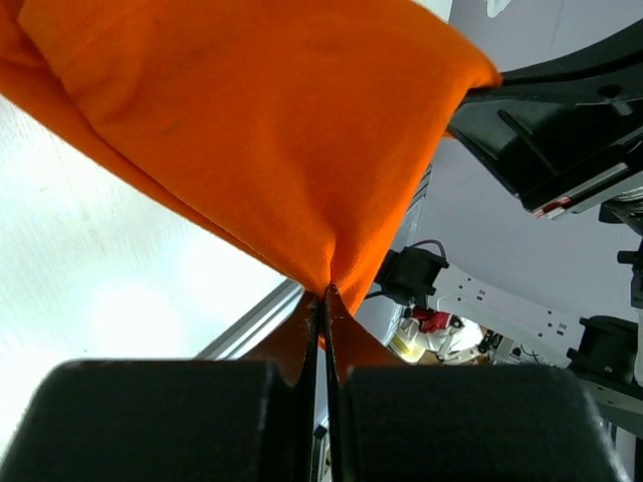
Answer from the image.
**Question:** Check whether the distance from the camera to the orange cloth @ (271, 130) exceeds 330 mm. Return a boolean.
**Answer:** False

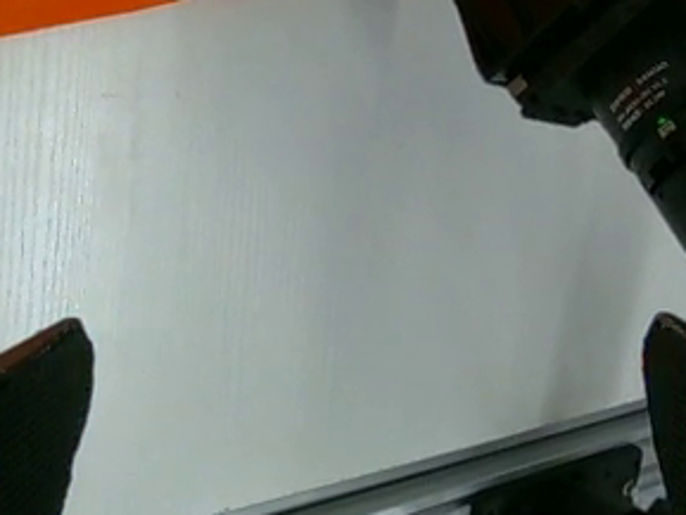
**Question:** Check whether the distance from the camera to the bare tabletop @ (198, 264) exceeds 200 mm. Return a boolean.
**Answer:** True

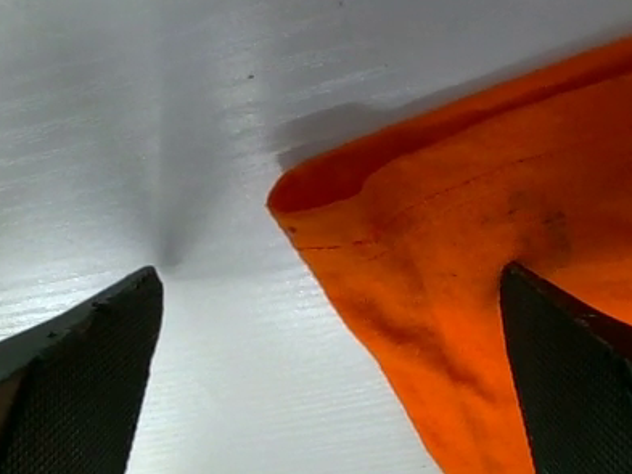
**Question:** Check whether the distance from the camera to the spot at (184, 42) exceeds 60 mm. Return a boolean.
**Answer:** True

